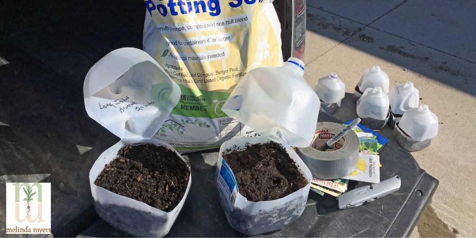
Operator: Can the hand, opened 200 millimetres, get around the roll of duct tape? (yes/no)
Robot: yes
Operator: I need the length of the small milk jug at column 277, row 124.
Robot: About 292 millimetres, I think.
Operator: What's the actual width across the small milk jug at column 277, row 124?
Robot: 136 millimetres wide.
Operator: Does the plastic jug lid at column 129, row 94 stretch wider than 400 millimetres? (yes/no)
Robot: no
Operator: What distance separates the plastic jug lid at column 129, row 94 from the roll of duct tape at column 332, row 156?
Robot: About 368 millimetres, straight-line.
